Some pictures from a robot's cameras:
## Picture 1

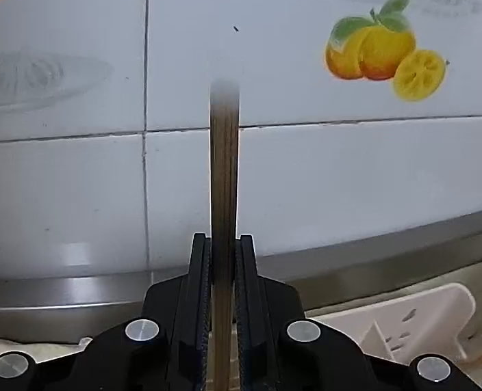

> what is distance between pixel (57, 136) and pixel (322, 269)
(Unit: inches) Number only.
8.2
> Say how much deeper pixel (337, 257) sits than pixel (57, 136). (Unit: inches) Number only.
4.5
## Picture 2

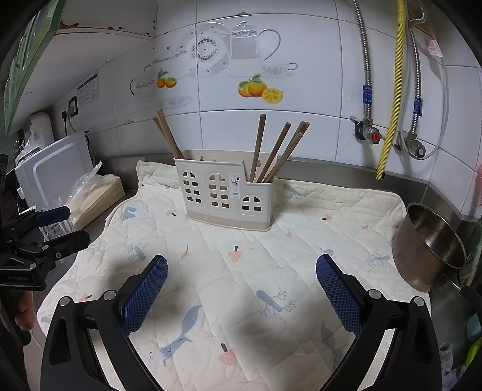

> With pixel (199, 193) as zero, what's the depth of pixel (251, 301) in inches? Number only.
-4.9
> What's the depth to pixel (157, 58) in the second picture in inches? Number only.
13.4
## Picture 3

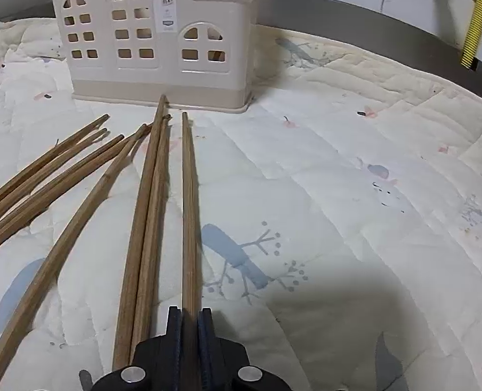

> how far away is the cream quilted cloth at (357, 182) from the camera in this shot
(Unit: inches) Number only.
8.3
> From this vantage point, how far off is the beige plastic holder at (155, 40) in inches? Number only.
8.9
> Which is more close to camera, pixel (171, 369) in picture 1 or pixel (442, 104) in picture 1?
pixel (171, 369) in picture 1
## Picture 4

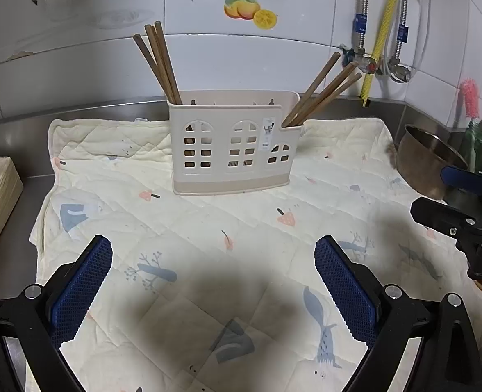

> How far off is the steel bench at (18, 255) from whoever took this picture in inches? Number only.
9.5
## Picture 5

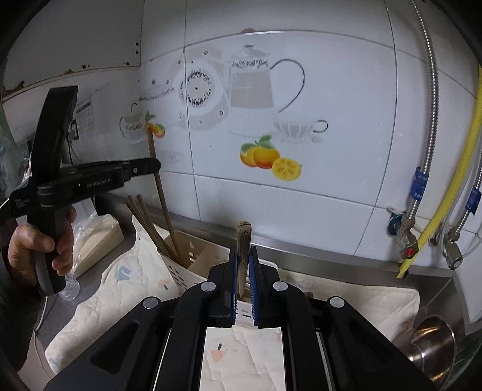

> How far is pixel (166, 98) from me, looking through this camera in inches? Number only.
11.3
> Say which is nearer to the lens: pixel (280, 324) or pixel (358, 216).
pixel (280, 324)
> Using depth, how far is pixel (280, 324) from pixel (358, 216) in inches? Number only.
10.6
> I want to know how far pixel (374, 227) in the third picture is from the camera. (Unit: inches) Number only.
7.0
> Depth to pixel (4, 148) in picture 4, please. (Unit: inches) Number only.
12.1
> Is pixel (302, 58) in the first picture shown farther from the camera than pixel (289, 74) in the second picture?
No.
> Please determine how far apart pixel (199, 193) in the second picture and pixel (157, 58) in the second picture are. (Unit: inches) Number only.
15.4
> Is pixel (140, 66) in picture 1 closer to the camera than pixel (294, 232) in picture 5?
Yes.
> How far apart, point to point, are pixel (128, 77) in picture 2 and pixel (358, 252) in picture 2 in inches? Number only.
29.0
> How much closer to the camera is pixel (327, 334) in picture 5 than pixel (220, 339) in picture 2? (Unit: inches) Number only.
5.5
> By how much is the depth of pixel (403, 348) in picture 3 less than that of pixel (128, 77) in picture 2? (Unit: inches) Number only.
10.2
